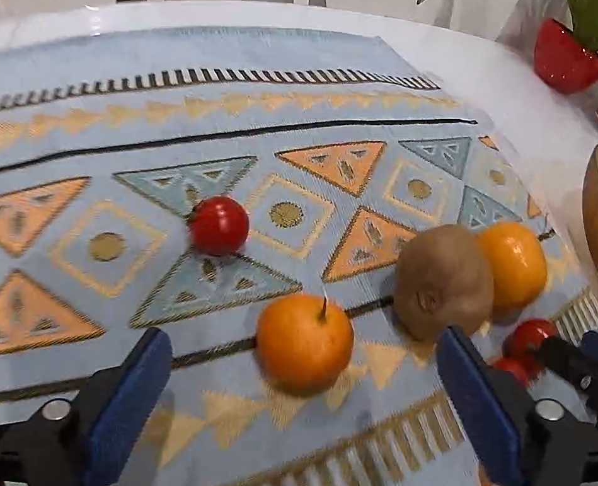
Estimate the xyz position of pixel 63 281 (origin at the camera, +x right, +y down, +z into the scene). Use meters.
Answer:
(-0.113, 0.019, 0.162)

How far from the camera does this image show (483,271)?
176 millimetres

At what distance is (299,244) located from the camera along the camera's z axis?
214 mm

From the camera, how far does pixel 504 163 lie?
0.317 meters

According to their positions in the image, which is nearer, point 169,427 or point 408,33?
point 169,427

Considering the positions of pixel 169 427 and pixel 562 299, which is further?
pixel 562 299

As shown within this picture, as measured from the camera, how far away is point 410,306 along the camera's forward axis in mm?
185

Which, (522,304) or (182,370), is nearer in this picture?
(182,370)

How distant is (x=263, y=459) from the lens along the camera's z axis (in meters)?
0.147

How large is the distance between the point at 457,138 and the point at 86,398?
0.328m

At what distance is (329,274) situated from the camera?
0.209 metres

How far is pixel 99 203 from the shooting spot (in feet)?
0.620

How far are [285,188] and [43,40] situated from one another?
11.38 inches

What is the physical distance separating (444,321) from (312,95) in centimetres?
19.8

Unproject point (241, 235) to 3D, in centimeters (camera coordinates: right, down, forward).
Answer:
(-2.8, -0.4, 18.7)

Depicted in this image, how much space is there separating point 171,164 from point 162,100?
6.0 centimetres

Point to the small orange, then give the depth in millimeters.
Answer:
(305, 341), 149 millimeters

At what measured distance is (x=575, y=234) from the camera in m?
0.317
